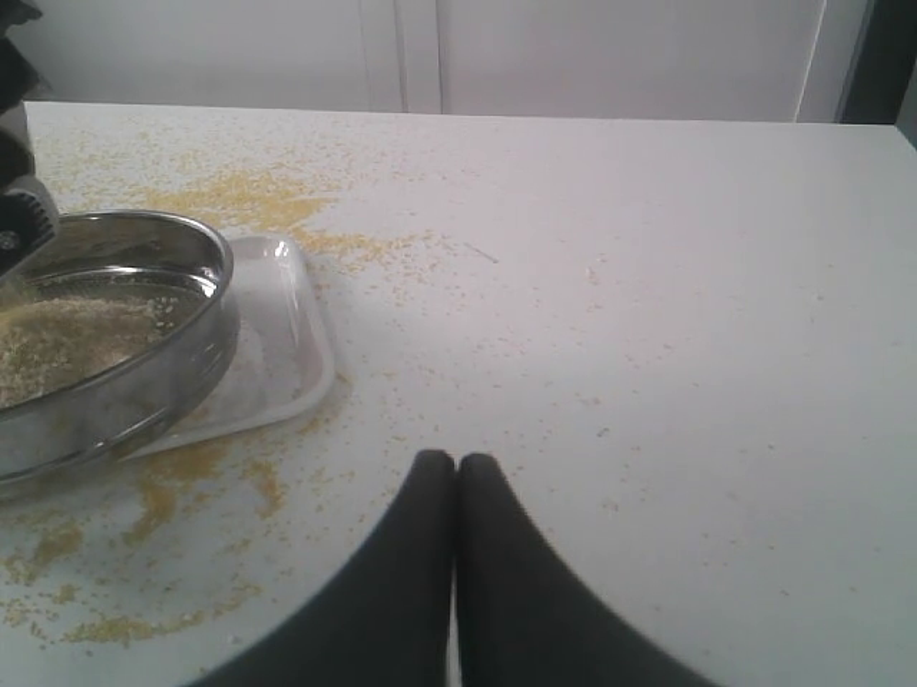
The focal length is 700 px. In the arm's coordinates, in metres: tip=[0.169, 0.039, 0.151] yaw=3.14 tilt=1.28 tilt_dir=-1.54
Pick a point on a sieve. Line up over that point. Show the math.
Sieve: at (179, 341)
Going straight down, the gripper lands: below the picture
Offset right in the picture ≈ -0.137 m
Offset up in the picture ≈ 0.181 m
Picture right, in the arm's axes = (cos(yaw), sin(yaw)) = (cos(3.14), sin(3.14)) = (-1.000, 0.002)
Picture up, in the arm's axes = (-sin(yaw), cos(yaw)) = (-0.002, -1.000)
Move = offset right × picture right + offset up × picture up = -0.137 × (-1.000, 0.002) + 0.181 × (-0.002, -1.000) = (0.137, -0.181) m
Goal = tip + move = (0.169, 0.039) + (0.137, -0.181) = (0.306, -0.142) m
Distance to move = √(0.137² + (-0.181)²) = 0.227 m
Already lined up (within 0.02 m)? 0.227 ≥ 0.02, so no
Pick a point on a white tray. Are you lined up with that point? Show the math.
White tray: at (298, 334)
Going straight down, the gripper lands: below the picture
Offset right in the picture ≈ -0.107 m
Offset up in the picture ≈ 0.254 m
Picture right, in the arm's axes = (cos(yaw), sin(yaw)) = (cos(3.14), sin(3.14)) = (-1.000, 0.002)
Picture up, in the arm's axes = (-sin(yaw), cos(yaw)) = (-0.002, -1.000)
Move = offset right × picture right + offset up × picture up = -0.107 × (-1.000, 0.002) + 0.254 × (-0.002, -1.000) = (0.106, -0.254) m
Goal = tip + move = (0.169, 0.039) + (0.106, -0.254) = (0.275, -0.215) m
Distance to move = √(0.106² + (-0.254)²) = 0.275 m
Lined up (within 0.02 m)? 0.275 ≥ 0.02, so no
